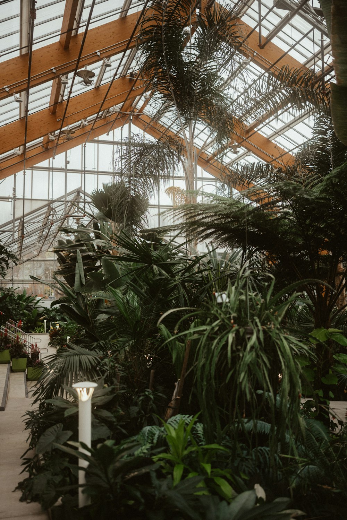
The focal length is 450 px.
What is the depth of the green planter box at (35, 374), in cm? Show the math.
Edge pixels: (26, 372), (42, 372)
Real span: about 28.2 cm
Apparent span = 42 - 26 = 16 px
Distance from the camera = focal length * real span / apparent span = 450 * 28.2 / 16 = 793.1 cm
